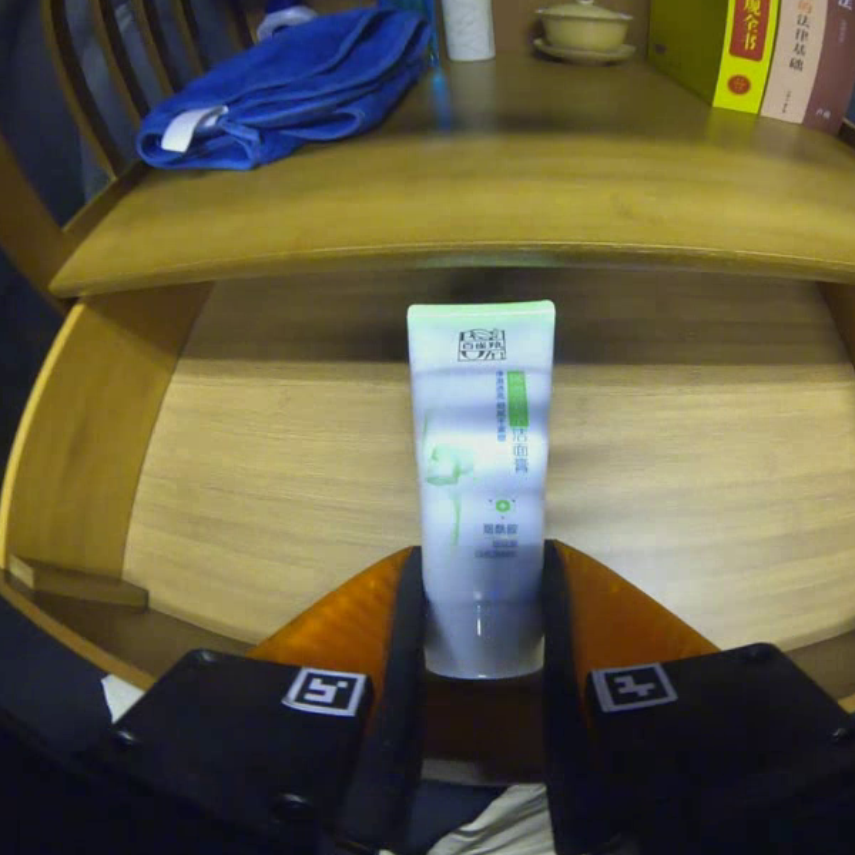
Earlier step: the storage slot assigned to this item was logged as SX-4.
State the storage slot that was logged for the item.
Slot SX-4

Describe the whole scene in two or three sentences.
A gripper with orange and black fingers holds a white and green tube with Chinese lettering over an open wooden drawer. On the wooden surface above are a folded blue towel, a small lidded bowl on a saucer and some upright books. The slatted back of a wooden chair is partly visible at the upper left.

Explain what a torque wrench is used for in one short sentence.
It tightens a bolt or nut to a specific torque.

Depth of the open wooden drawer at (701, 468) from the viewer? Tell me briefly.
In this image, the depth of the open wooden drawer at (701, 468) is roughly 0.247 m.

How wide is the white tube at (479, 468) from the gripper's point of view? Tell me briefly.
Measured across, the white tube at (479, 468) comes to 0.033 m.

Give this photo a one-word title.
Skincare

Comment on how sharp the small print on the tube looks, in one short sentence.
The smallest print is blurry and hard to read.

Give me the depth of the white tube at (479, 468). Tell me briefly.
From the lens, the white tube at (479, 468) is about 0.121 m away.

